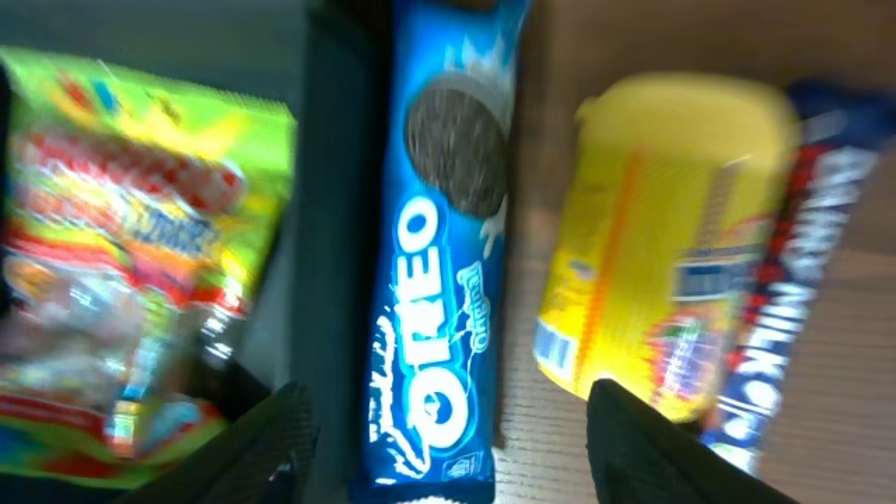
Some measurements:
Sideways distance, fingertips to the glossy multicoloured Haribo gummy bag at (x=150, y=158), in centimeters?
Answer:
The left/right displacement of the glossy multicoloured Haribo gummy bag relative to the tool tip is 13.0 centimetres to the left.
In the wrist camera's image, what's the vertical gap between the glossy multicoloured Haribo gummy bag and the gripper's pointing direction, in centimeters?
Answer:
The up/down offset of the glossy multicoloured Haribo gummy bag from the tool axis, in the end effector's frame, is 2.5 centimetres up.
how much to move the arm left or right and up or down so it lines up with the blue Oreo biscuit packet at (x=440, y=268)
Report lengths in centimeters.
Answer:
Before approaching the blue Oreo biscuit packet at (x=440, y=268), the arm must first move 0.1 centimetres to the left and 0.3 centimetres up.
